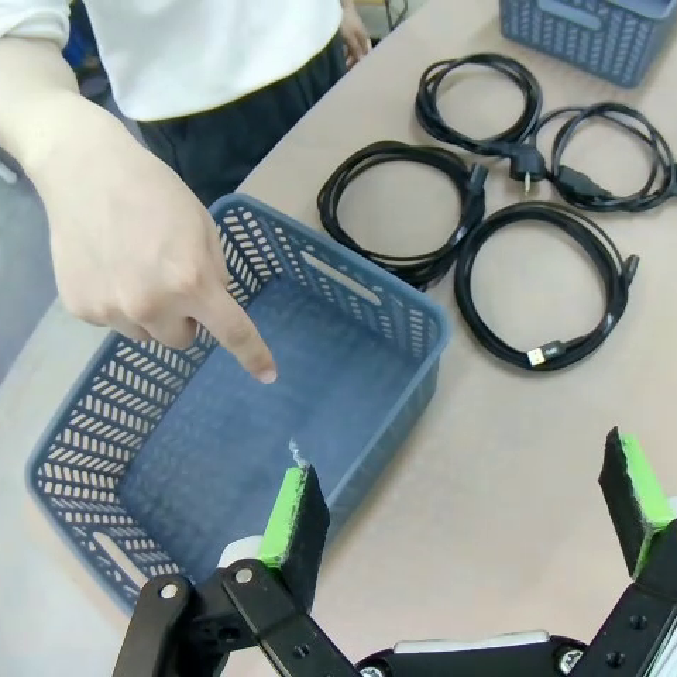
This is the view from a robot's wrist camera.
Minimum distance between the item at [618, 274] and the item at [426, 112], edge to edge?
53 mm

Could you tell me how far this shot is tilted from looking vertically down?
24°

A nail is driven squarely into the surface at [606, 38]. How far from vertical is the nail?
86°

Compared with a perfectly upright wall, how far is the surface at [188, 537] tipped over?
89°

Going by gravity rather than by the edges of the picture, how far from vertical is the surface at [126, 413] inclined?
3°

